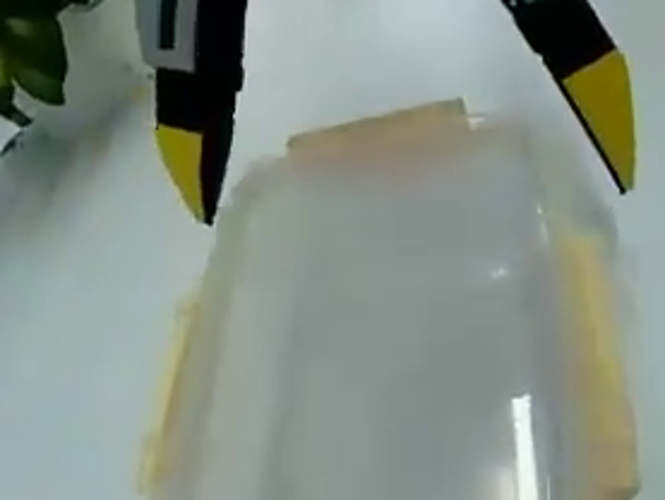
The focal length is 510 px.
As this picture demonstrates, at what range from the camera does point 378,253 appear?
0.745 feet

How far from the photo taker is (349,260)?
9.09 inches

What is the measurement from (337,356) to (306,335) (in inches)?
0.76

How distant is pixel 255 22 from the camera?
0.478m

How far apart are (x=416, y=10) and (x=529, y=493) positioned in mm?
353

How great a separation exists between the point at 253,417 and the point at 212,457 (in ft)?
0.082

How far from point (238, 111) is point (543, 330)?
0.893ft

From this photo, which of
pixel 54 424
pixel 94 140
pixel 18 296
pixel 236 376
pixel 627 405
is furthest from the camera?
pixel 94 140

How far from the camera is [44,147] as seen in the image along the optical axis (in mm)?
532

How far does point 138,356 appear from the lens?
0.247 m

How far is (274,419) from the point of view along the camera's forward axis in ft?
0.637

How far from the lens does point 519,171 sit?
22.6 cm

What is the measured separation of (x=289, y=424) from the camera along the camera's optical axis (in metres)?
0.191

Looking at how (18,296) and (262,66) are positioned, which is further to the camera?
(262,66)

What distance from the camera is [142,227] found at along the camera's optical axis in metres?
0.319

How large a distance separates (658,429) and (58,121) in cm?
56.5

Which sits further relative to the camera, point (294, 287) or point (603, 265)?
point (294, 287)

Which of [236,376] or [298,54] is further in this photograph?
[298,54]

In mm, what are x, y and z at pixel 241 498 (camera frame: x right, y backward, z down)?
(-36, -177, 95)

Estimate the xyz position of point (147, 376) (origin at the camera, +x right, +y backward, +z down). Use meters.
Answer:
(-0.093, -0.236, 0.060)

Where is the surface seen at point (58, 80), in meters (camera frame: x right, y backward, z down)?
(-0.234, -0.380, -0.157)

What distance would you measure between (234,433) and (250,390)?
0.020 m

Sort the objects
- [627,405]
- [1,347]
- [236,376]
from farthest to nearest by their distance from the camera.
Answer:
1. [1,347]
2. [236,376]
3. [627,405]
